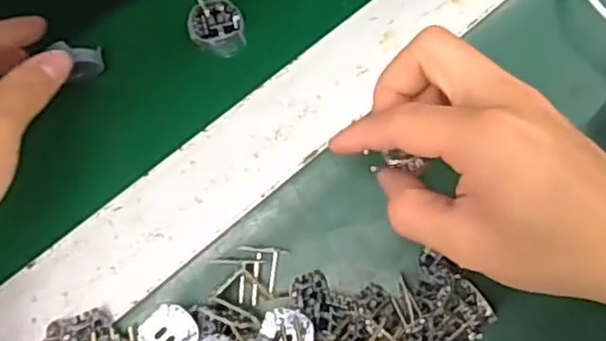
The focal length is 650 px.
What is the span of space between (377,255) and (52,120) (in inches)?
7.31

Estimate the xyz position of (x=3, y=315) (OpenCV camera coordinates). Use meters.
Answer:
(-0.137, 0.066, 0.354)

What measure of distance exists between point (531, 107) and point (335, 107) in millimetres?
133

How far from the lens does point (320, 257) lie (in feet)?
1.118

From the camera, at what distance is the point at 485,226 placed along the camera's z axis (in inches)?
9.62

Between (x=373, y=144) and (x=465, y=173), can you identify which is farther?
(x=373, y=144)

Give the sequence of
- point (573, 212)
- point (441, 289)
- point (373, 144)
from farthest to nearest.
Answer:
1. point (441, 289)
2. point (373, 144)
3. point (573, 212)

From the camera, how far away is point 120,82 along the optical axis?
38.3 cm

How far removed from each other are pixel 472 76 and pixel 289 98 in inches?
5.00

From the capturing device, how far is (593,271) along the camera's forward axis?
0.772 feet

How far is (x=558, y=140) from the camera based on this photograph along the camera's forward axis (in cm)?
23.5

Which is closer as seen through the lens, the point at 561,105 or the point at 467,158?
the point at 467,158

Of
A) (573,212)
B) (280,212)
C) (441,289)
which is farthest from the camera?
(280,212)

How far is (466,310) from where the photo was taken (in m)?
0.318

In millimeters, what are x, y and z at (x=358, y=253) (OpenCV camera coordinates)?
(30, 41, 338)

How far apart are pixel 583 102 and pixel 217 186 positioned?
0.658 ft

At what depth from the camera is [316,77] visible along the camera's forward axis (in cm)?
35.7

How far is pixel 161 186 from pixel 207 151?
0.028 m

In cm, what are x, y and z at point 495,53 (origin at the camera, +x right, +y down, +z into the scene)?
(11.0, -6.6, 35.1)

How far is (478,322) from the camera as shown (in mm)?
316

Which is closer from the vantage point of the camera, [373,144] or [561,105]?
[373,144]

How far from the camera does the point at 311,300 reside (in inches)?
12.92

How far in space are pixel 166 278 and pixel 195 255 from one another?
0.017 m
